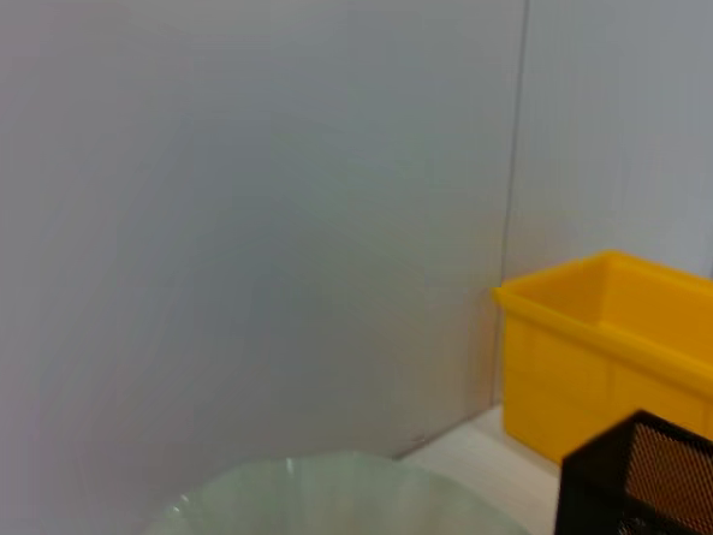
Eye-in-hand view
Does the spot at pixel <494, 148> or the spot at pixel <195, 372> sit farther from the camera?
the spot at pixel <494, 148>
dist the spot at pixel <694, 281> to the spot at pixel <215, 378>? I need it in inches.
14.0 in
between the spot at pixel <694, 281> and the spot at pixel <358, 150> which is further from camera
the spot at pixel <694, 281>
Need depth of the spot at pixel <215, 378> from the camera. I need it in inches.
15.9 in
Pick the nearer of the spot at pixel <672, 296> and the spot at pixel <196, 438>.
the spot at pixel <196, 438>
